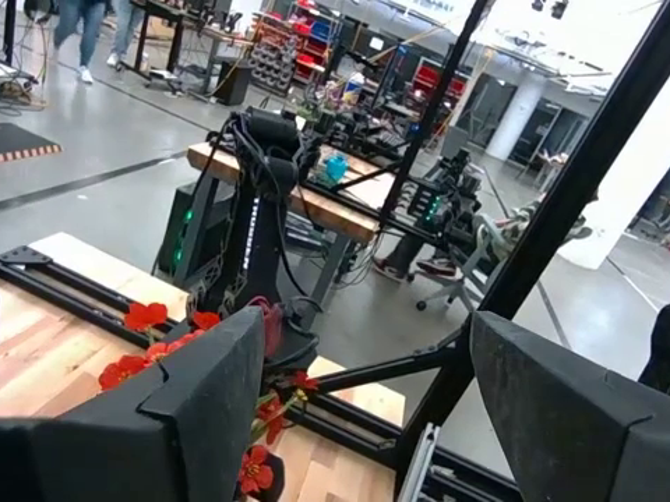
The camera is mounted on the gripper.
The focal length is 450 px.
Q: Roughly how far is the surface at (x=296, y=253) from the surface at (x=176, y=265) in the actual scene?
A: 838 mm
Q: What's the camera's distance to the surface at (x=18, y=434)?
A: 35 mm
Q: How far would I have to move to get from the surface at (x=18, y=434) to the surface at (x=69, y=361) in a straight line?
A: 728 mm
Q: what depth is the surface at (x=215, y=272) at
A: 654 mm
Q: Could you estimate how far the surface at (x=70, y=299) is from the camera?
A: 741 mm
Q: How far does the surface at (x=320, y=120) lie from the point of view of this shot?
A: 2031 mm
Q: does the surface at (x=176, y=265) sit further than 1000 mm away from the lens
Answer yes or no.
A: Yes
